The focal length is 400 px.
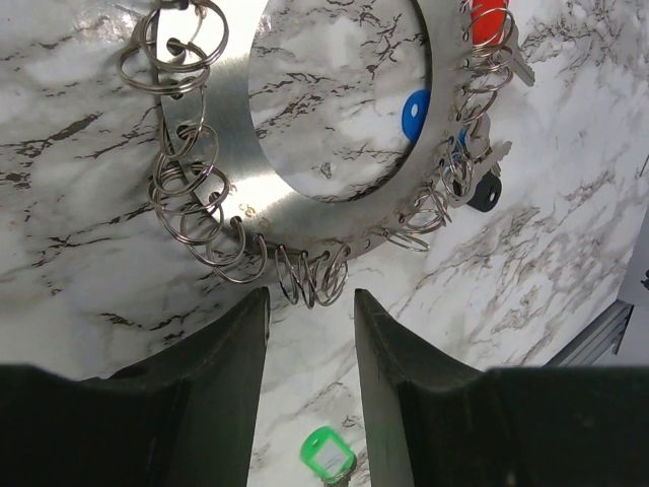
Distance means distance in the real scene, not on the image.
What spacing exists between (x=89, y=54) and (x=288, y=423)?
0.566 ft

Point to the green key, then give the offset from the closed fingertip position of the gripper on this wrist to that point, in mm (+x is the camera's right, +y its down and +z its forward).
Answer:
[326,453], offset (6, 96, 73)

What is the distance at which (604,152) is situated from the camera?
1.103 ft

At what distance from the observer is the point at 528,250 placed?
0.305m

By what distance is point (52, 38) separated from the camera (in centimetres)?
9.4

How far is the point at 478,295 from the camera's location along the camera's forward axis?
278 mm

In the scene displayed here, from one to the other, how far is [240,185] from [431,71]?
0.102m

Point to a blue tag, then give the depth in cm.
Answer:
(415, 114), 17.8 cm

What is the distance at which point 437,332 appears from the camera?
259 mm

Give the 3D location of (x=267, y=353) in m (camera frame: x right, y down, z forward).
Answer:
(-0.026, 0.046, 0.172)

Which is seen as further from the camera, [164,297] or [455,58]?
[455,58]

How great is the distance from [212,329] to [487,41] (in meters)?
0.183

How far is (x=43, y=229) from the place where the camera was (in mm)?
105

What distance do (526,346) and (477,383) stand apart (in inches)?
15.52

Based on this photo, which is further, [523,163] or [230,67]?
[523,163]

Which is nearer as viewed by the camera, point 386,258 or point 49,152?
point 49,152

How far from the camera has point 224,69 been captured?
12.0cm

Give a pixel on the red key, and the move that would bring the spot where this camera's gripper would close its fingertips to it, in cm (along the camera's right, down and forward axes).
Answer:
[487,18], offset (8.1, -12.6, 3.5)

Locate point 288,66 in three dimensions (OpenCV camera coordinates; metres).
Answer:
(-0.013, -0.061, 0.133)

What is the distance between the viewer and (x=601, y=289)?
484 mm
